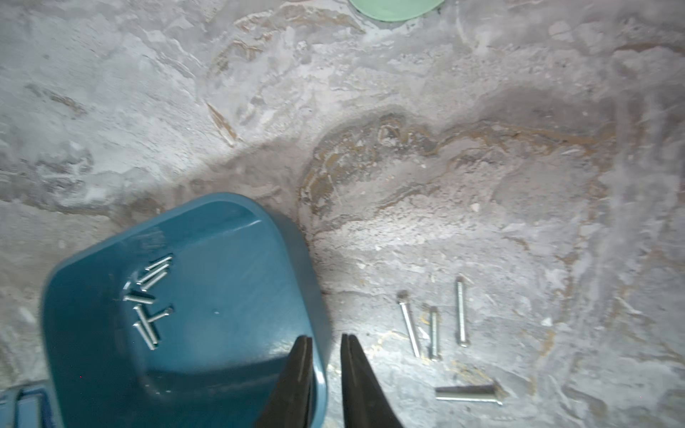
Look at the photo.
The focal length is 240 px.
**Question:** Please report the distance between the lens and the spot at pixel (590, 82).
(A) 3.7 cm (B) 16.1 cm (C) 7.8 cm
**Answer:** B

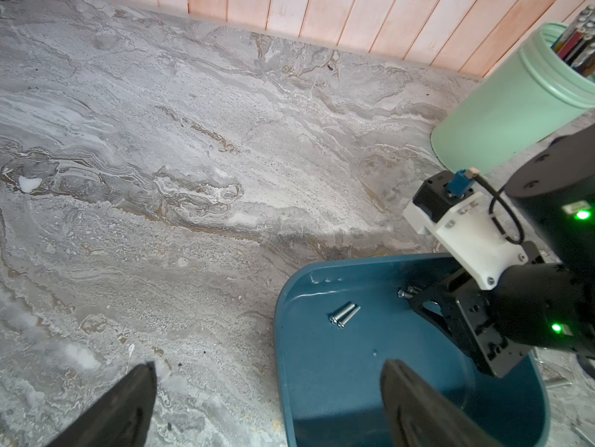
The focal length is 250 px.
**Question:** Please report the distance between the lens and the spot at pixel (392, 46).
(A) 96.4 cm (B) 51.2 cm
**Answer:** B

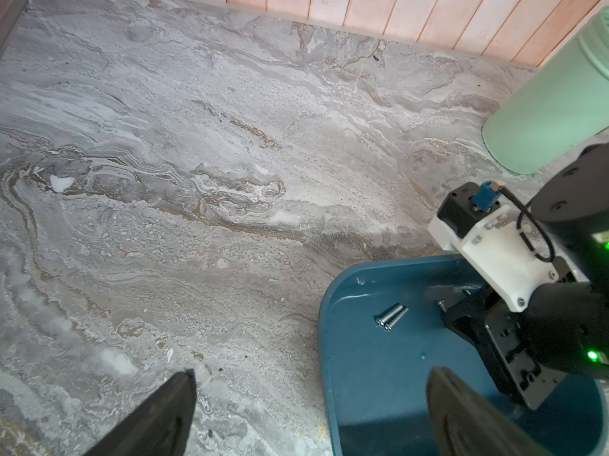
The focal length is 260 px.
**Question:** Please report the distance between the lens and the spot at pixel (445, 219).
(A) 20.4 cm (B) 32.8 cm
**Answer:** A

